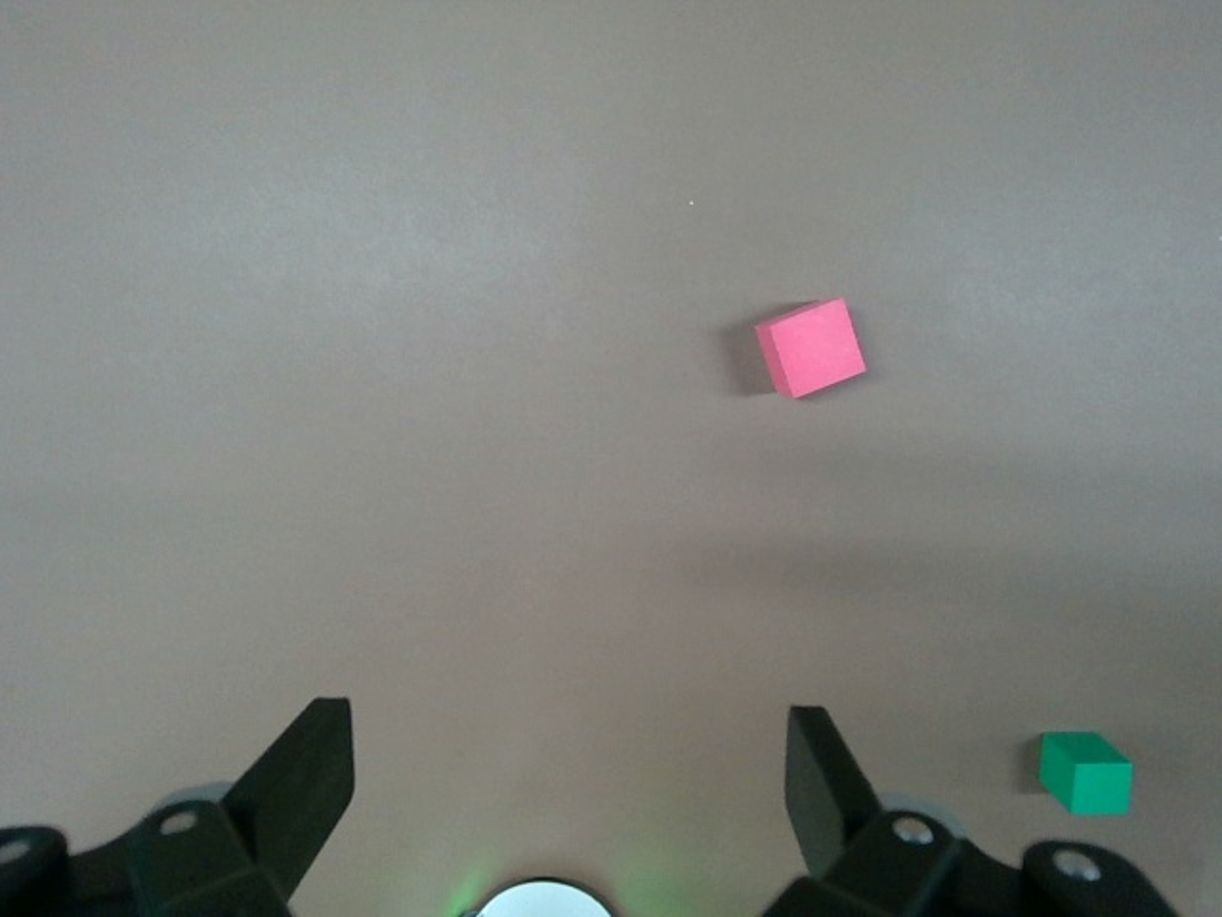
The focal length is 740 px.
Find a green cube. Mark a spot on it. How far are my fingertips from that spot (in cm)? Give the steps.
Where the fingertips would meet: pixel (570, 746), depth: about 16.4 cm
Green cube: pixel (1083, 772), depth: about 63.2 cm
Forward = object depth - fingertip depth = 63.2 - 16.4 = 46.8 cm
Right of the fingertips: about 41.3 cm
Down from the fingertips: about 20.1 cm
Distance = sqrt(forward^2 + right^2 + down^2) = sqrt(46.8^2 + 41.3^2 + 20.1^2) = 65.6 cm
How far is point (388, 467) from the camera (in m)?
0.64
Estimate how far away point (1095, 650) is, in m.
0.67
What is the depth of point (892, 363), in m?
0.62
